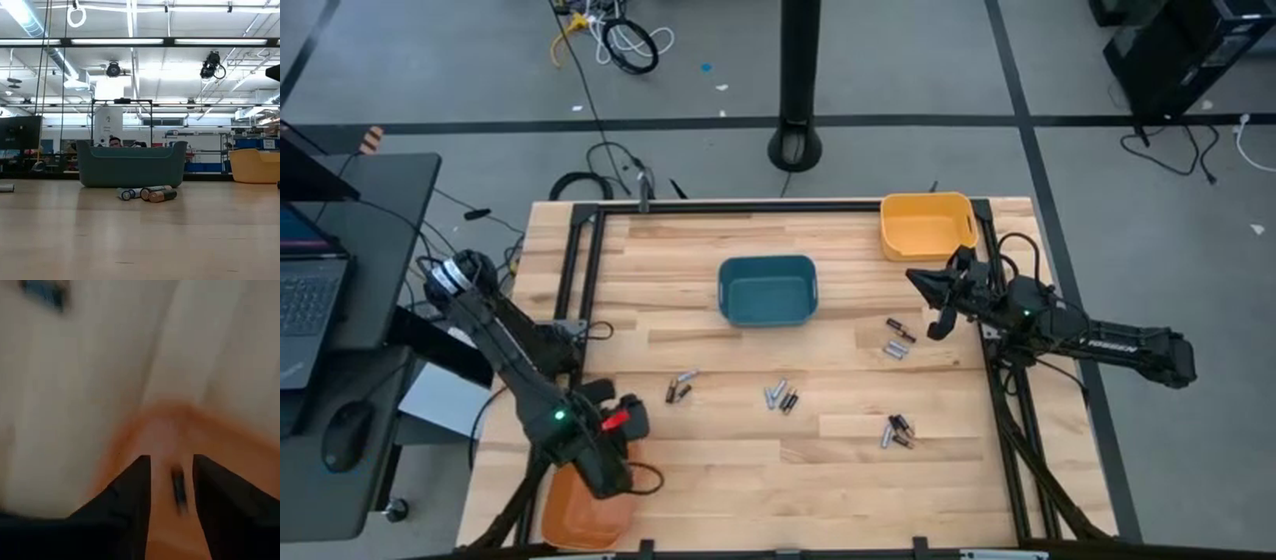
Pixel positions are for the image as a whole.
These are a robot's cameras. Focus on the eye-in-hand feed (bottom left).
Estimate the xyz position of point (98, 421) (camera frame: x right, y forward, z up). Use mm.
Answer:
(-34, 208, -2)

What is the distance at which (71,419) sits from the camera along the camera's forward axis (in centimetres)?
20.8

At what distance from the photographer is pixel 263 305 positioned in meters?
0.184

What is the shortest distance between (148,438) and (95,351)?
8.1 cm

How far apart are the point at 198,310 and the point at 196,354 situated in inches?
1.24

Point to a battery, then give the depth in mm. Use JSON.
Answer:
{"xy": [179, 489], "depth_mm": 220}

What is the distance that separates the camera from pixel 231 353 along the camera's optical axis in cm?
19.3

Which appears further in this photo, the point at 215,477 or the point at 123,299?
the point at 123,299

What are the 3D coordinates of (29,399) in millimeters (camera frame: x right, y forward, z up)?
(-89, 205, 17)

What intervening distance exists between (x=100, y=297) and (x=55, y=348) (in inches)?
2.00

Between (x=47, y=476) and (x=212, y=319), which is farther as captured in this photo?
(x=47, y=476)

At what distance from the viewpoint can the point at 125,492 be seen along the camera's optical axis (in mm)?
70

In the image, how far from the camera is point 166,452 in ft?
0.697

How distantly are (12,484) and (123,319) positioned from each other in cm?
16.9

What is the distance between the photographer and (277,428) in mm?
206

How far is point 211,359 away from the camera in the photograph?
0.194m

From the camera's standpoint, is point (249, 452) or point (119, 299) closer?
point (119, 299)

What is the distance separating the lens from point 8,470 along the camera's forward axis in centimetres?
22.0
